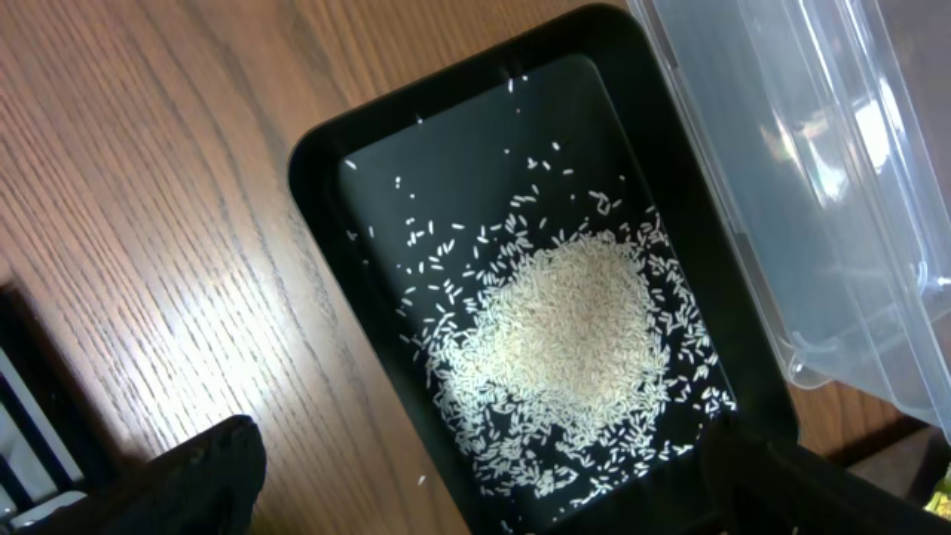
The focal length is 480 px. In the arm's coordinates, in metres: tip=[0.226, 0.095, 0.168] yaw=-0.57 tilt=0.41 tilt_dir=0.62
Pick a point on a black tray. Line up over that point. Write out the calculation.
Black tray: at (592, 104)
Going straight down, the gripper lands at: (426, 306)
Error right in the picture: about 0.091 m
Error up in the picture: about 0.113 m
Picture right, in the arm's axes = (cos(yaw), sin(yaw)) = (cos(-0.57), sin(-0.57)) = (0.842, -0.540)
Picture up, in the arm's axes = (-sin(yaw), cos(yaw)) = (0.540, 0.842)
Move = error right * picture right + error up * picture up = 0.091 * (0.842, -0.540) + 0.113 * (0.540, 0.842) = (0.138, 0.046) m
New position = tip + move = (0.226, 0.095) + (0.138, 0.046) = (0.364, 0.141) m
Distance to move = sqrt(0.138^2 + 0.046^2) = 0.145 m
Lined up before moving (within 0.02 m)? 0.145 >= 0.02, so no
